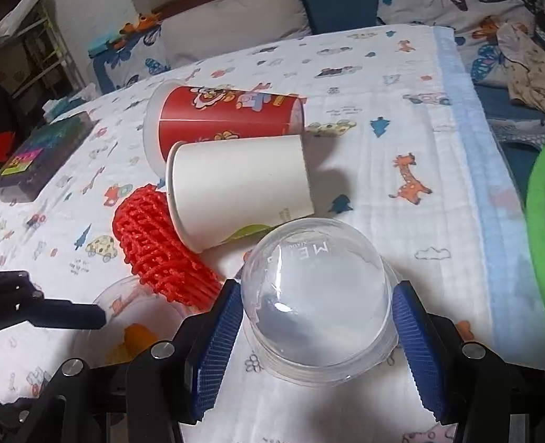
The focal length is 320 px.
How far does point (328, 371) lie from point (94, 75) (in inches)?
82.81

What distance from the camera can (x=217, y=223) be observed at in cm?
19.4

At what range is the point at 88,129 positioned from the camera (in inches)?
21.33

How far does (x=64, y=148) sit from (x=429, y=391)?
62.5 centimetres

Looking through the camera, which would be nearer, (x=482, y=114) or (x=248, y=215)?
(x=248, y=215)

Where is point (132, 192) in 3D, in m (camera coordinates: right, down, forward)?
(-0.149, -0.029, 0.318)

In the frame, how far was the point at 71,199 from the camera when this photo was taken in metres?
0.370

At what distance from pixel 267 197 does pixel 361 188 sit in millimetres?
73

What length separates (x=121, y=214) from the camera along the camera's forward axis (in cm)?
20.6

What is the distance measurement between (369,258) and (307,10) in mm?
1249

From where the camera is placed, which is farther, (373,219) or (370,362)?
(373,219)

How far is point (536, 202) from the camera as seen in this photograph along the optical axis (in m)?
0.142

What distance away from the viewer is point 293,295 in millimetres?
135

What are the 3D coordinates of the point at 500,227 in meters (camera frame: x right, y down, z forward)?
(0.135, 0.005, 0.158)

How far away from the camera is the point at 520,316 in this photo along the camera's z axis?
0.121 metres

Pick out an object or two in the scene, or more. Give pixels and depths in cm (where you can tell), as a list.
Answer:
- clear dome lid (315, 301)
- bed (420, 117): 25.4 cm
- red cup (225, 117): 22.8 cm
- white paper cup (240, 192): 18.8 cm

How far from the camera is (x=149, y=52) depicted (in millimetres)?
1245
